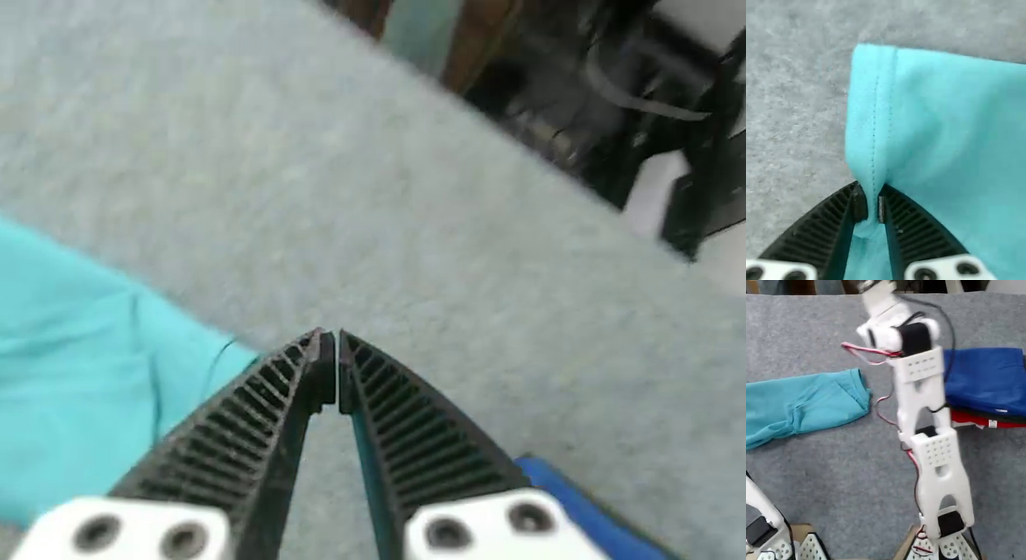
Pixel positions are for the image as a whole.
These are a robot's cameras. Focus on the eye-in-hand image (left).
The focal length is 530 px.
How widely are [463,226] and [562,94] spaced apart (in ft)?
4.250

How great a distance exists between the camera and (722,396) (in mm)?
344

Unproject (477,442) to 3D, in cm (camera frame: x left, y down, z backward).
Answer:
(-1.9, 2.9, -9.2)

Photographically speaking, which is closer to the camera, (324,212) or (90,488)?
(90,488)

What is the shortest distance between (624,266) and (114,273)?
0.318 metres

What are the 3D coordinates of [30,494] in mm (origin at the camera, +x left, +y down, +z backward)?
(158, 104, -249)

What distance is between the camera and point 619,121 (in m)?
1.463

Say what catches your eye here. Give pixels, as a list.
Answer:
- blue shirt (571,497)

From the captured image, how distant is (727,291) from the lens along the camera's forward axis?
371 mm

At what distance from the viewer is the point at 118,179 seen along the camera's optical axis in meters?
0.306

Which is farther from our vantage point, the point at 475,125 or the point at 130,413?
the point at 475,125

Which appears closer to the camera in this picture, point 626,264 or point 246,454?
point 246,454

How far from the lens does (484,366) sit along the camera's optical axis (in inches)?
12.44

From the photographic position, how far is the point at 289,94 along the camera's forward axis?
346 mm

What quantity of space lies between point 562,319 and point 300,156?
7.69 inches

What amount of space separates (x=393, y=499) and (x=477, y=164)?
1.001ft

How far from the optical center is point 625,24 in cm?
154.9

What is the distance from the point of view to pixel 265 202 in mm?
320
